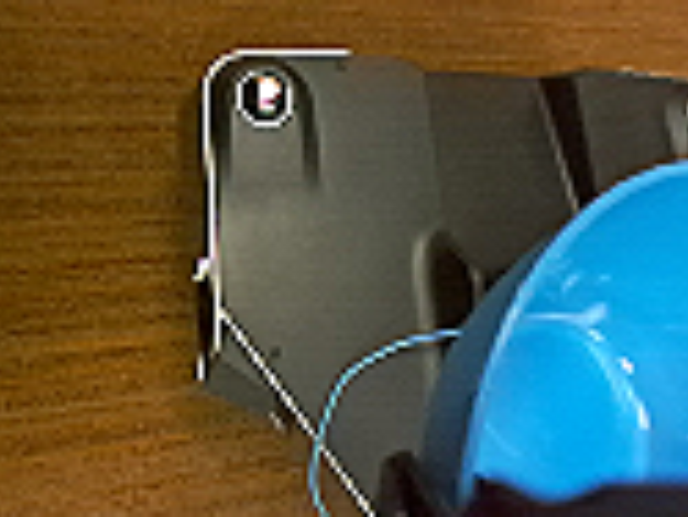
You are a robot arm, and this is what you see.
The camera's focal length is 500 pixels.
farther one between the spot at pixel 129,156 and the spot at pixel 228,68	the spot at pixel 129,156
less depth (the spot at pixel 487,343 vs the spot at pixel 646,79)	the spot at pixel 487,343
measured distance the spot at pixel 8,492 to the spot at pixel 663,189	77.7 cm
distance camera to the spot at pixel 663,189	14.1 cm
